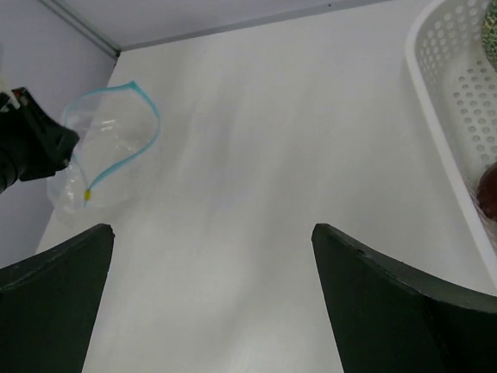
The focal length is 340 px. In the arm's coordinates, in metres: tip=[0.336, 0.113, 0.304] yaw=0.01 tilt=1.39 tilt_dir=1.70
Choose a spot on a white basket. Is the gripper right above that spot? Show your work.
White basket: pixel (454, 77)
Going straight down, the gripper lands at: (363, 306)
Gap right in the image: about 0.151 m
Gap up in the image: about 0.240 m
Image right, in the arm's axes = (cos(yaw), sin(yaw)) = (cos(0.01), sin(0.01)) = (1.000, 0.010)
Image up, in the arm's axes = (-sin(yaw), cos(yaw)) = (-0.010, 1.000)
Move = gap right * image right + gap up * image up = 0.151 * (1.000, 0.010) + 0.240 * (-0.010, 1.000) = (0.149, 0.242) m
Goal = tip + move = (0.336, 0.113) + (0.149, 0.242) = (0.485, 0.355) m
Distance to move = sqrt(0.149^2 + 0.242^2) = 0.284 m
Lined up (within 0.02 m)? 0.284 >= 0.02, so no
